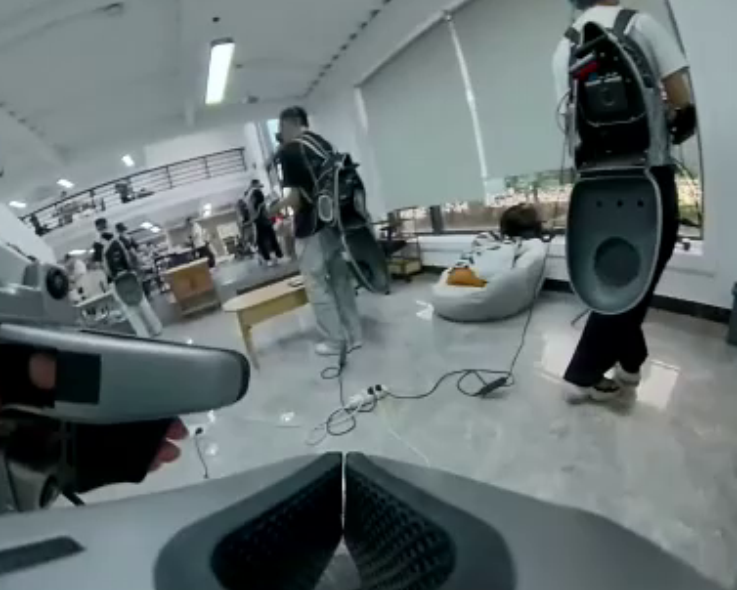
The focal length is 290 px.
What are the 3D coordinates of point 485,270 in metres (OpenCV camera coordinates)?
(0.742, -0.158, 1.827)

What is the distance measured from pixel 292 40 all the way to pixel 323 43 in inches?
16.14

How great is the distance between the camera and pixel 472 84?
7.382 ft

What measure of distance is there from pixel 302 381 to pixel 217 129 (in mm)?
3970

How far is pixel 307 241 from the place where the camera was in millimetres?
1719

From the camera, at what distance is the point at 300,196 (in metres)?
1.646

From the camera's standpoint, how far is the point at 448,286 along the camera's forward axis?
2.161 m

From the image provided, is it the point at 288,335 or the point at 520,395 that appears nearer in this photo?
the point at 520,395

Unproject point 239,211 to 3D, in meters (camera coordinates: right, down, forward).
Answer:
(-2.008, -1.326, 4.342)

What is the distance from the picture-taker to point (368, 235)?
1.699 meters

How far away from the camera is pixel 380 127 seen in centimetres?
341.8

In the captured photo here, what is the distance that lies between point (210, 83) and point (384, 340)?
10.251 feet

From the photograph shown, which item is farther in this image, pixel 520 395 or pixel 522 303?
pixel 522 303

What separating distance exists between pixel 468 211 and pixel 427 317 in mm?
1321

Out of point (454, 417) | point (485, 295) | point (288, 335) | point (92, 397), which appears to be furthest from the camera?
point (288, 335)

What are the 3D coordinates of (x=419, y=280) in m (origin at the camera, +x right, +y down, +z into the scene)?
(0.536, -0.157, 3.118)

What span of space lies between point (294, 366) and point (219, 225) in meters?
3.404

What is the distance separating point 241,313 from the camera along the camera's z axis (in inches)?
75.93

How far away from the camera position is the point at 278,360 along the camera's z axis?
2.000m

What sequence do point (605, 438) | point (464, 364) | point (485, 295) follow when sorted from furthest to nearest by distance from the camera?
point (485, 295), point (464, 364), point (605, 438)

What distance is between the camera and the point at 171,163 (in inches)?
143.67

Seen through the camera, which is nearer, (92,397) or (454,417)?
(92,397)

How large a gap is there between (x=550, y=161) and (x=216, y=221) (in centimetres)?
435.4
